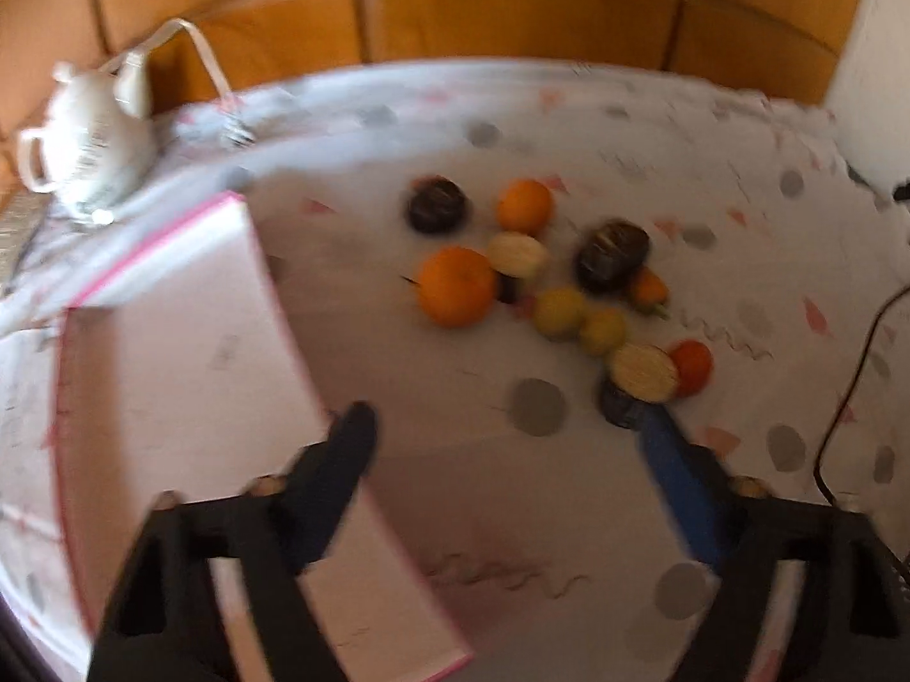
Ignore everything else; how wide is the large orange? Just about 1.6 in.
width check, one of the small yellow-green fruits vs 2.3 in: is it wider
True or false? False.
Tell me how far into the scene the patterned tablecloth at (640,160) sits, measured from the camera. Somewhere near 13.2 in.
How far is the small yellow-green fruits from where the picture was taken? I'd say 7.8 in.
